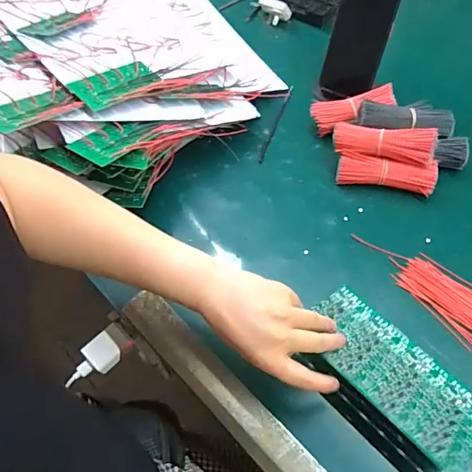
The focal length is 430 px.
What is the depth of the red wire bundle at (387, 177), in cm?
53.1
